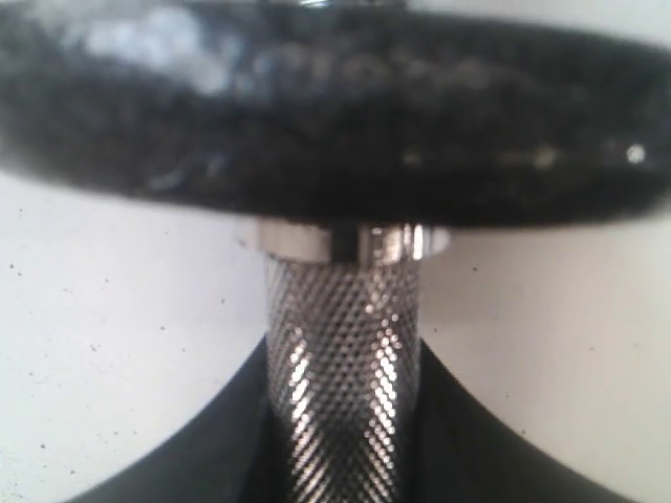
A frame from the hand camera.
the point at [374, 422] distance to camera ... 3 in
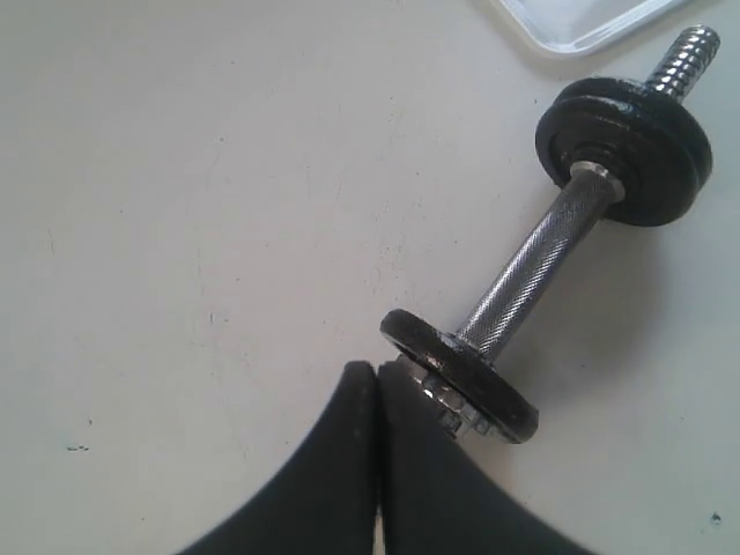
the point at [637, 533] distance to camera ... 11 in
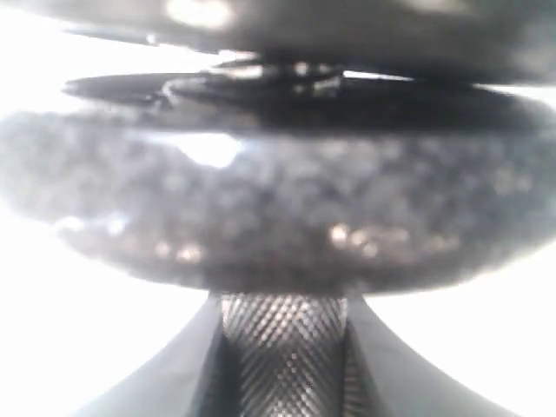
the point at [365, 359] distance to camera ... 3 in
